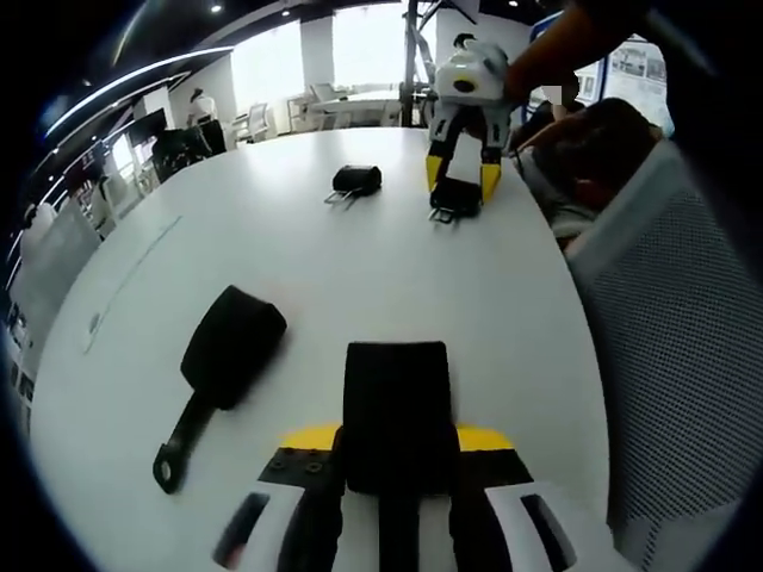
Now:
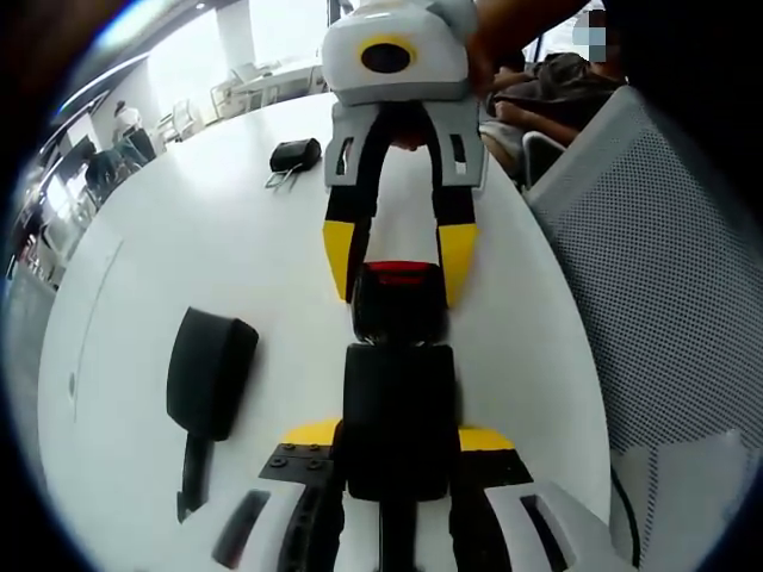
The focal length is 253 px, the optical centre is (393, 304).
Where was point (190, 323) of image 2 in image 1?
[227, 298]
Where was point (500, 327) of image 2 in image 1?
[518, 366]
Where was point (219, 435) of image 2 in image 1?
[225, 404]
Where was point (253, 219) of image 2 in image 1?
[308, 227]
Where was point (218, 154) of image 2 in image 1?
[286, 163]
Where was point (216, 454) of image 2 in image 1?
[215, 421]
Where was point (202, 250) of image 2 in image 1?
[254, 243]
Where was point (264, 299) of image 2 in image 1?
[301, 297]
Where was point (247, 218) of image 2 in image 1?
[302, 225]
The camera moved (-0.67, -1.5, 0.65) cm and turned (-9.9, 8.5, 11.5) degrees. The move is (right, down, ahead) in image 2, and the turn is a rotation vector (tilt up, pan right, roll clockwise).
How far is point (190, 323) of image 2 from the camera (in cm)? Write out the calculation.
In image 1: (227, 298)
Lens distortion: too large to triangulate
Depth: about 11.6 cm
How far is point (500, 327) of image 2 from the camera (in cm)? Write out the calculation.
In image 1: (518, 366)
Lens distortion: too large to triangulate
Depth: about 14.8 cm
